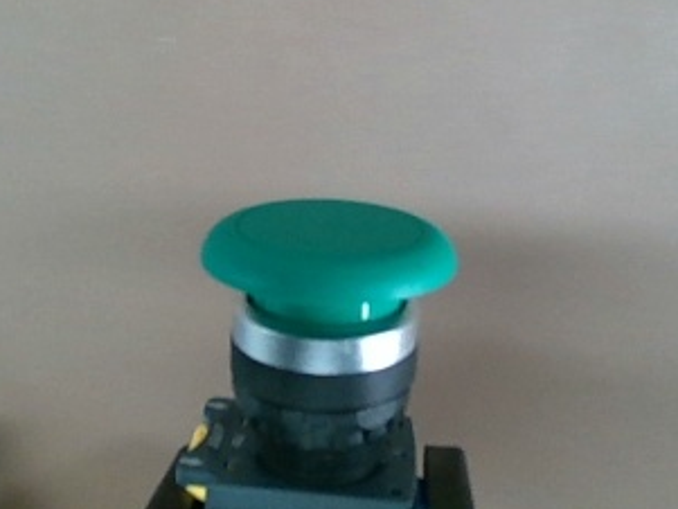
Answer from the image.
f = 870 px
Find the depth of the surface at x=528, y=190. [mm] Answer: 384 millimeters
Give the depth of the surface at x=471, y=465 relative to the camera. [mm] Answer: 407 millimeters
How far does the camera sit from the surface at x=122, y=61 in mm? Answer: 423 millimeters
How far does the surface at x=91, y=453 lie from the point of view of this shot in mm? Answer: 454 millimeters
Tell me which of the surface at x=282, y=381 and the surface at x=161, y=21 sits nearer to the lens. Answer: The surface at x=282, y=381
Kindly provide the distance between the surface at x=528, y=190 and the surface at x=161, y=21. [mm] Answer: 192 millimeters
